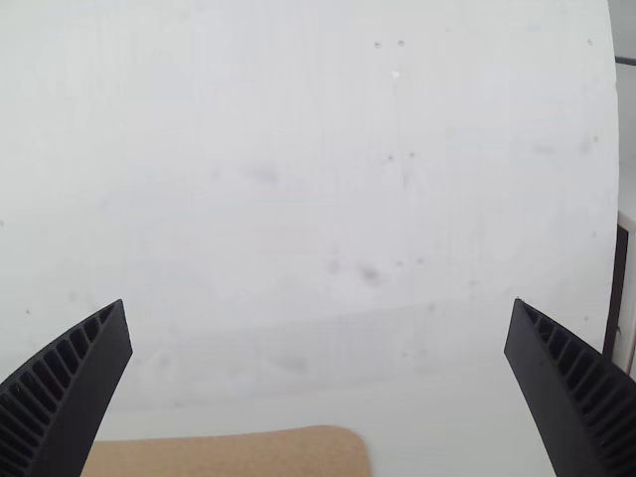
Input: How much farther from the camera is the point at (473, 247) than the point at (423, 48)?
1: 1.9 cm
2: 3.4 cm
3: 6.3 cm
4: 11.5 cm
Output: 4
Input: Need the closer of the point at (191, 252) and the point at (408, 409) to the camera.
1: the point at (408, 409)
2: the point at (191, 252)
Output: 1
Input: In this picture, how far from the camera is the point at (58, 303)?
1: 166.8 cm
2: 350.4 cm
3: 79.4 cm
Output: 3
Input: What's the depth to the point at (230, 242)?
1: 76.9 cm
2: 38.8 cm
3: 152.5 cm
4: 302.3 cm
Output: 1
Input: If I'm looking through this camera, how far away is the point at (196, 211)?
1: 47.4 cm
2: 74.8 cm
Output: 2
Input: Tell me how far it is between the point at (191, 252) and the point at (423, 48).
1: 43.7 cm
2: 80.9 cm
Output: 1
